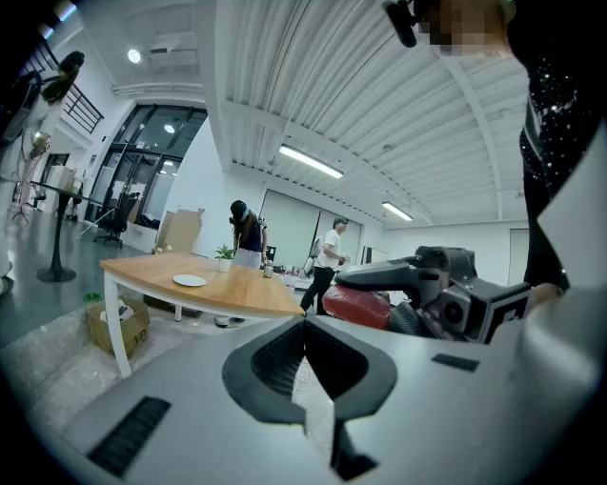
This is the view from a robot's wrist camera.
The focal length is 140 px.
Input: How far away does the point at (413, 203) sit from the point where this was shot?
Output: approx. 2.90 m
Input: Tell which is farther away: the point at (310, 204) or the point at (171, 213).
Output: the point at (310, 204)
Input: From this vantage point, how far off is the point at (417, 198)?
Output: approx. 2.86 m
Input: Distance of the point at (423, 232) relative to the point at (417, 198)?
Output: approx. 1.49 m
